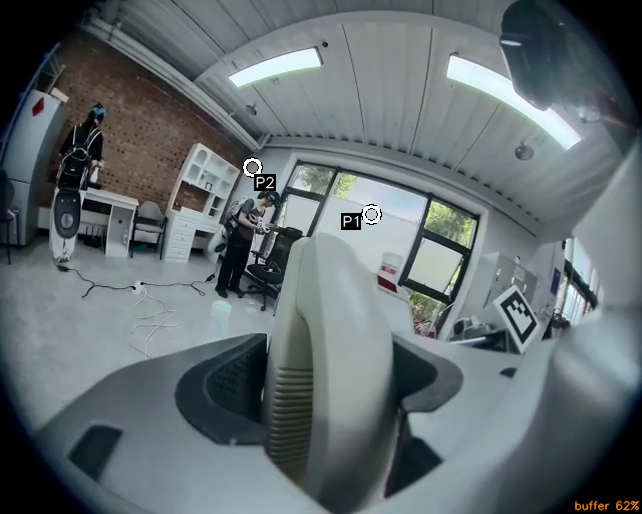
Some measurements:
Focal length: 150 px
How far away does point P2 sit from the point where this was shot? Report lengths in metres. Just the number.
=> 2.90
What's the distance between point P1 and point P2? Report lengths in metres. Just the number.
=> 2.81
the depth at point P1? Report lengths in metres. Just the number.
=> 2.47
